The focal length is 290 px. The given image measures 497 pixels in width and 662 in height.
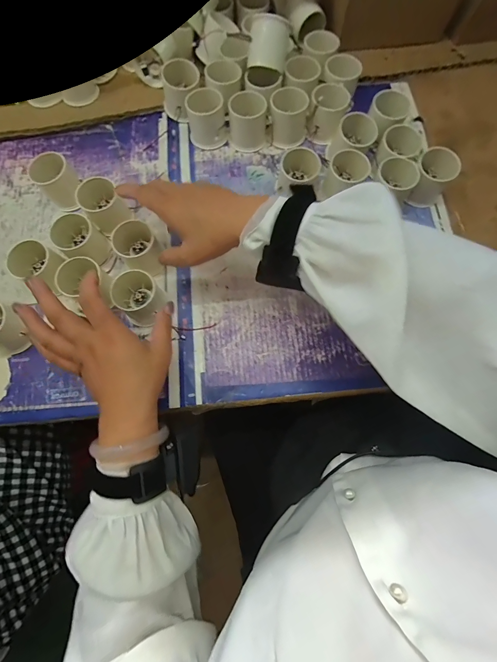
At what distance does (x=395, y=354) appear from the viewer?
0.23 meters

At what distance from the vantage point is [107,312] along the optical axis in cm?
27.9

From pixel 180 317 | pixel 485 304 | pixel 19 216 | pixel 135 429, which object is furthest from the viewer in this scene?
pixel 19 216

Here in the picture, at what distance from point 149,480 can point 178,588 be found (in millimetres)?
114

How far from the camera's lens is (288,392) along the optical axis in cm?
34.8

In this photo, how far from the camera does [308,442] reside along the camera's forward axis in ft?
1.41

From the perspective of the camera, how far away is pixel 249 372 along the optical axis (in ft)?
1.16

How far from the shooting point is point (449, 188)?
0.42 metres

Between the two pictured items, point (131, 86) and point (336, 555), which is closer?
point (336, 555)

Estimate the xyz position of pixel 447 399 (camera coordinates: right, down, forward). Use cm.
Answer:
(17.0, 5.8, 25.0)

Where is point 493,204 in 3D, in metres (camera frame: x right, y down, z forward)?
(0.353, -0.183, 0.423)

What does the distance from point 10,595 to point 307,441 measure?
0.45 metres

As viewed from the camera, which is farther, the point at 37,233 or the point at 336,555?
the point at 37,233

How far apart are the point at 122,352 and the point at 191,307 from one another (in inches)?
4.94

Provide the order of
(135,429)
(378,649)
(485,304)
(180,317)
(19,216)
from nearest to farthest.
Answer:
1. (378,649)
2. (485,304)
3. (135,429)
4. (180,317)
5. (19,216)

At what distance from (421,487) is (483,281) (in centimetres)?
15.5

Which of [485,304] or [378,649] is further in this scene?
[485,304]

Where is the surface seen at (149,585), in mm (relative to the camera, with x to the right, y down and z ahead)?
(-81, 210, 241)

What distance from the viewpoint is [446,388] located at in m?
0.25

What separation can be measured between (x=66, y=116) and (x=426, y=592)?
67.8 centimetres

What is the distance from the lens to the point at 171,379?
353 mm

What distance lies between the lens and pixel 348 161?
398 millimetres

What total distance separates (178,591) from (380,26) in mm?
989
